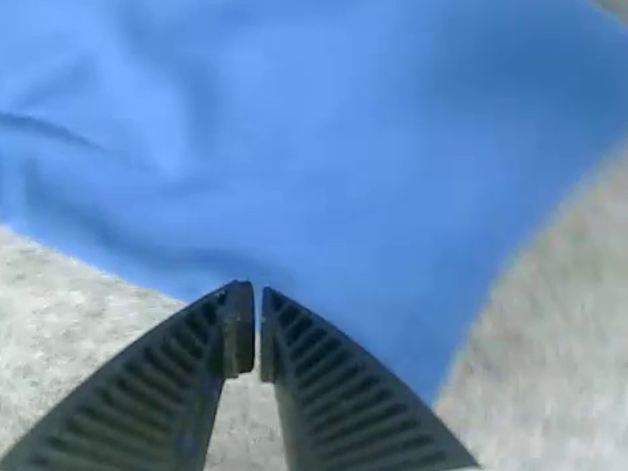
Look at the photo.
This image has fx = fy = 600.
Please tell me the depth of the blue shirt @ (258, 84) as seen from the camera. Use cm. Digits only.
20
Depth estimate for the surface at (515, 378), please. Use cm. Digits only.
25
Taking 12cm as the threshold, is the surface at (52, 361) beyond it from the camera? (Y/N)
Y.
